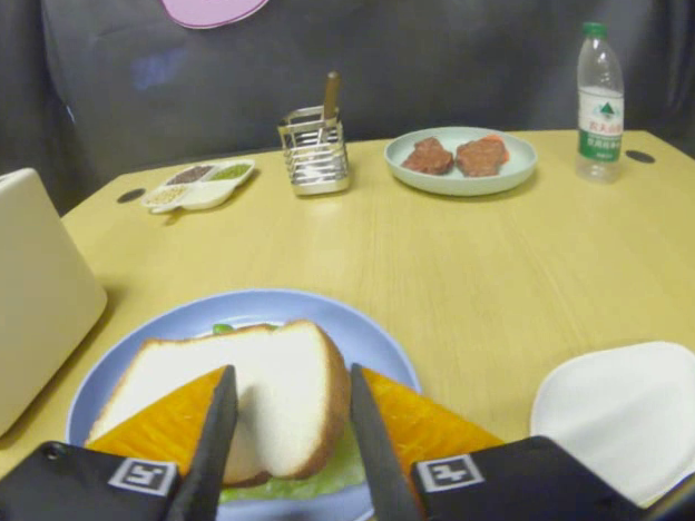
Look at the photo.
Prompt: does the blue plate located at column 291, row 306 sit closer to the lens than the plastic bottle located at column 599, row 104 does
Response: yep

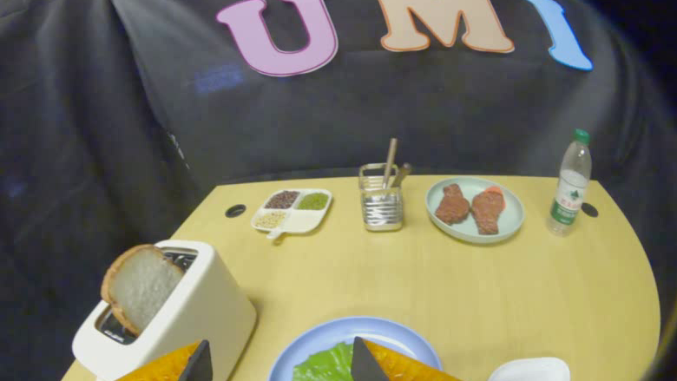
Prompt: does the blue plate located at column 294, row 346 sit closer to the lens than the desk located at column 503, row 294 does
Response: yep

